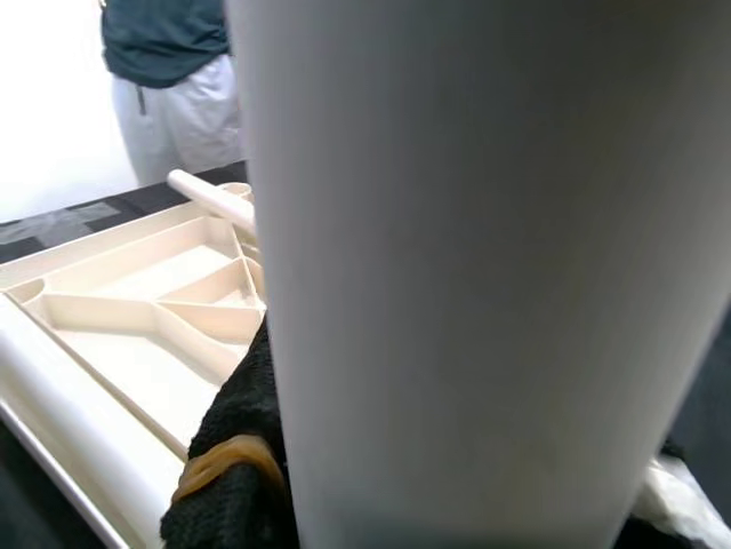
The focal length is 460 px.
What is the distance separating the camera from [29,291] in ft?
1.169

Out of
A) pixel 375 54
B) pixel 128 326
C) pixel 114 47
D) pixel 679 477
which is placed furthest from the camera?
pixel 114 47

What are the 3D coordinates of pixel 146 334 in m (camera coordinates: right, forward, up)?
(-0.169, 0.350, -0.049)

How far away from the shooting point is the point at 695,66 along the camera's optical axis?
0.120 feet

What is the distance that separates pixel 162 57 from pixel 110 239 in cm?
56.9

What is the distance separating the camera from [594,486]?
0.058 m

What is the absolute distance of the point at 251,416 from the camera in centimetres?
6.5

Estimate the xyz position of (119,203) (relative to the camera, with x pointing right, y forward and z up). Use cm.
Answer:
(-28.6, 52.7, 7.7)

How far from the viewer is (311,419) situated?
0.198ft

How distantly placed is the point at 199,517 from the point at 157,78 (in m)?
0.937

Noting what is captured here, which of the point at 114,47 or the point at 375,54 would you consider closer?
the point at 375,54

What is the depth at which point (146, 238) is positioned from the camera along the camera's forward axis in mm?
441

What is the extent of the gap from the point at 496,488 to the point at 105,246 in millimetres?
441

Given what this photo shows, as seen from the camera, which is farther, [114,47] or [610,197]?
[114,47]

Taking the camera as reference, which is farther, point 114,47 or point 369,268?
point 114,47

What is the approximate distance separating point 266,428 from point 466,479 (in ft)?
0.092

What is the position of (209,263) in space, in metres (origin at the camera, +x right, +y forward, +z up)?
(-0.153, 0.445, 0.006)

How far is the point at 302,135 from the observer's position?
0.153 feet

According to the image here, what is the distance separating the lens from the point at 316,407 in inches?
2.32

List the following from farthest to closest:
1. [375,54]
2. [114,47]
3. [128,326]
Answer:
[114,47]
[128,326]
[375,54]

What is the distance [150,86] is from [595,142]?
0.961m

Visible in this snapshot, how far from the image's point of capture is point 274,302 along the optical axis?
6.1 cm

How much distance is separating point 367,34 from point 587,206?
0.024 m
